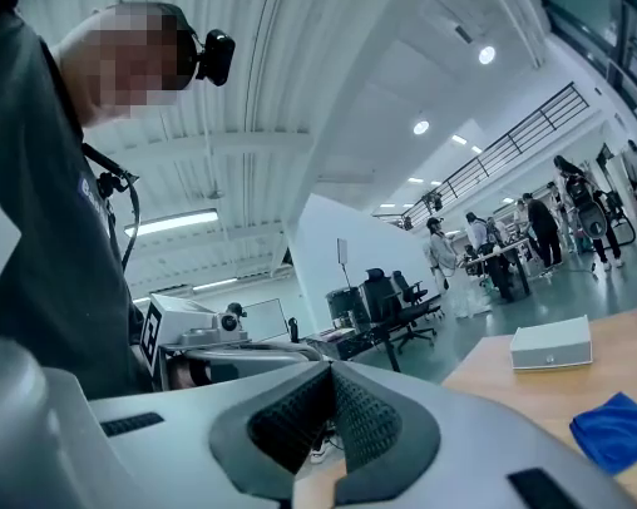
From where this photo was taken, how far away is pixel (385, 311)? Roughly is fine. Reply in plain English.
2.3 metres.
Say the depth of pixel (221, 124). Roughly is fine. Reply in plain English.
Roughly 1.5 metres.
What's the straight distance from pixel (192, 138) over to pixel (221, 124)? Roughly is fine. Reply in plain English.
I'd say 0.3 metres.
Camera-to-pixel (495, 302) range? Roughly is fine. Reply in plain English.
That's 2.1 metres.
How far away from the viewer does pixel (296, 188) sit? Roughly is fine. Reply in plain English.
Roughly 2.4 metres.
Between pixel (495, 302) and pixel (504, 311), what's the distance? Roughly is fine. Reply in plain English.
The distance is about 0.5 metres.
